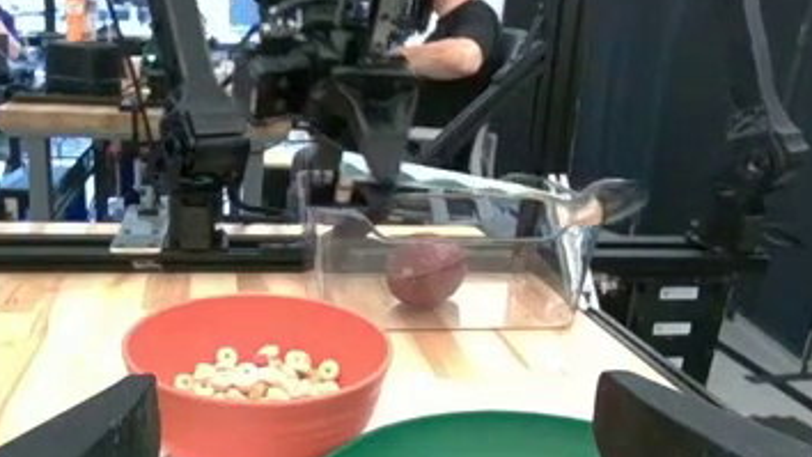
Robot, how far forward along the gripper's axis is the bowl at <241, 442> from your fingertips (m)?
Around 0.224 m forward.
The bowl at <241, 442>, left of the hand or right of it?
Left, as far as I can tell.
